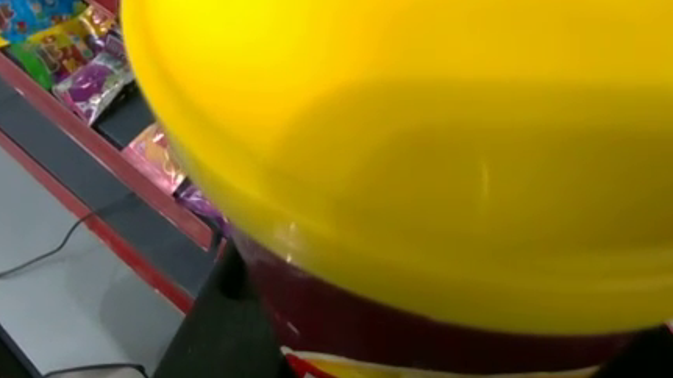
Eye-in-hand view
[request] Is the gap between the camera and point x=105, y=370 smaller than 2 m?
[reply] Yes
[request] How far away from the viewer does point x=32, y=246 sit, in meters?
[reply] 1.215 m
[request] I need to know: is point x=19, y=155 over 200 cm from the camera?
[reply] No
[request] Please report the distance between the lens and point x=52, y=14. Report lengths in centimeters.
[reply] 88.2 cm
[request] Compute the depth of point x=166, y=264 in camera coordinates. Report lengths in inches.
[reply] 43.2 in
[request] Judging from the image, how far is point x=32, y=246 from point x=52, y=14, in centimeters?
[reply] 58.1 cm
